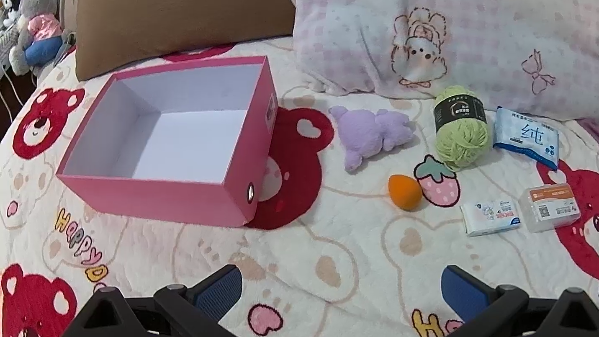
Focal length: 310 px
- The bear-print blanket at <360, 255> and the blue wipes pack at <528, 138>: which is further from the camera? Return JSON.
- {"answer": "blue wipes pack"}
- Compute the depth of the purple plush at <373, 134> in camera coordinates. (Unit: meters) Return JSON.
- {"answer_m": 0.418}
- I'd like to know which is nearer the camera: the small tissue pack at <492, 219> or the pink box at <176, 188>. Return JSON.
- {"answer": "pink box"}
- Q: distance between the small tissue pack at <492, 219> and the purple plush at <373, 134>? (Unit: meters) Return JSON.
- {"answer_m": 0.197}
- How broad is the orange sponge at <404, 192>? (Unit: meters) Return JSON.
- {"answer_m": 0.041}
